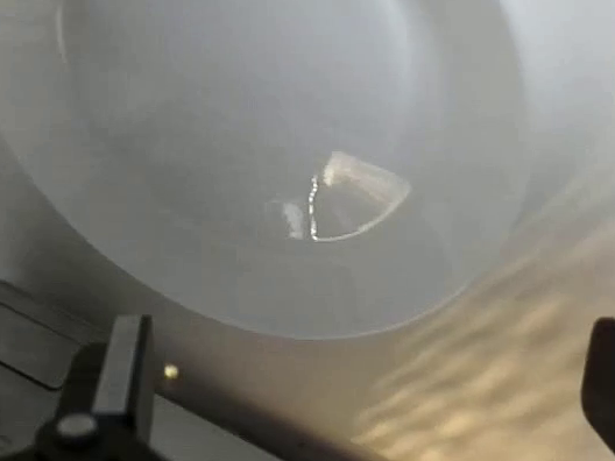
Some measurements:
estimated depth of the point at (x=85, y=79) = 283 mm
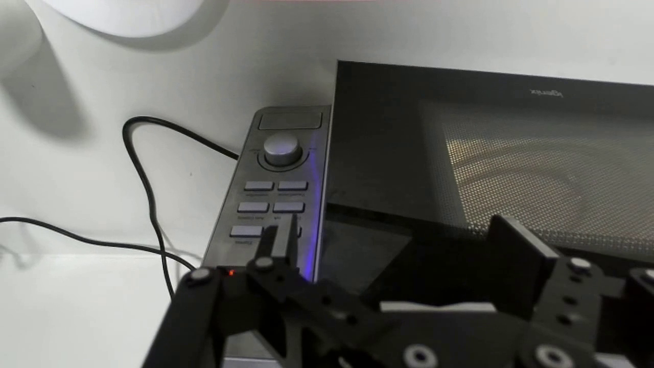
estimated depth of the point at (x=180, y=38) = 328 mm
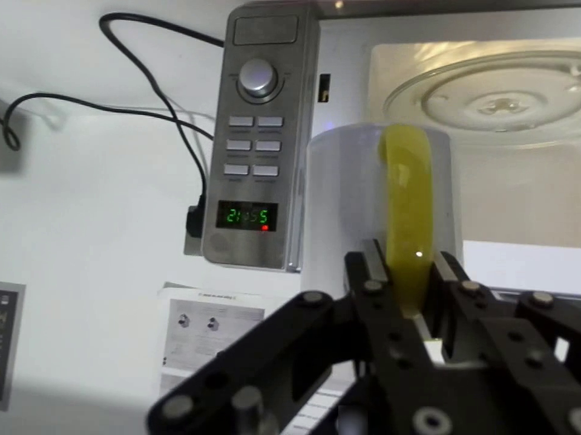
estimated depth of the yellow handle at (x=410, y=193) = 146 mm
